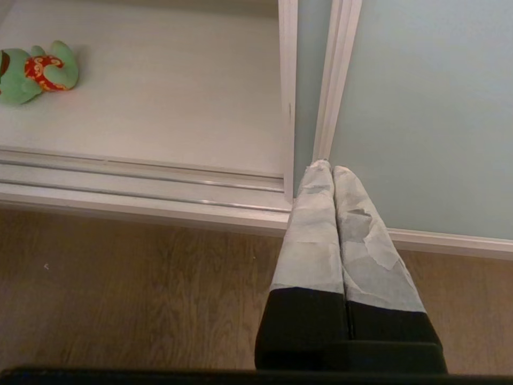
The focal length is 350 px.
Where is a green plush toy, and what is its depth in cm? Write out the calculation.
Pixel: (19, 74)
Opposite edges: (19, 48), (28, 100)
Span in the image = √((28 − 19)² + (100 − 48)²) = 53 px
Actual span ≈ 10.8 cm
Distance = focal length × actual span ÷ span in the image = 350 × 10.8 ÷ 53 = 71.3 cm
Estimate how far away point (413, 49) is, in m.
0.263
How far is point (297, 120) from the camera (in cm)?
41.8
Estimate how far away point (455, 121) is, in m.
0.340
